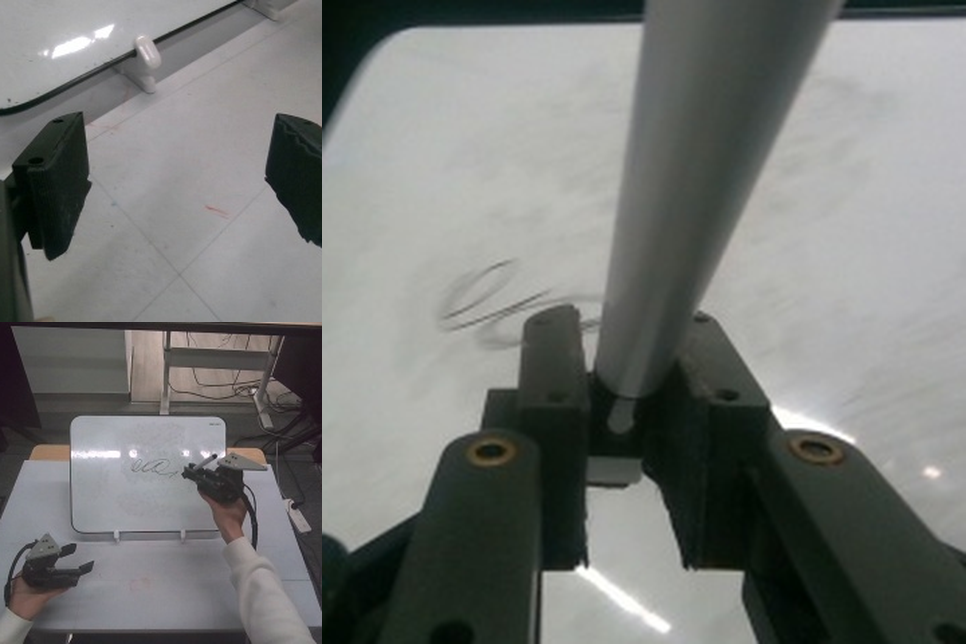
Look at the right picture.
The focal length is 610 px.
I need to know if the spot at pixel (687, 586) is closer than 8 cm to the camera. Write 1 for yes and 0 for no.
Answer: 0
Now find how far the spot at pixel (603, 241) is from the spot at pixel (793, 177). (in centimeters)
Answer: Around 6.5 cm.
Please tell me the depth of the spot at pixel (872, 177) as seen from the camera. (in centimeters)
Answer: Around 18.3 cm.
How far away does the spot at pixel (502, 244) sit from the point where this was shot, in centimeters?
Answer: Around 23.4 cm.
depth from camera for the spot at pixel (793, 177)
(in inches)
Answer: Around 7.6 in.
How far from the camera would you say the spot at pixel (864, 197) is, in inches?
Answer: Around 7.1 in.
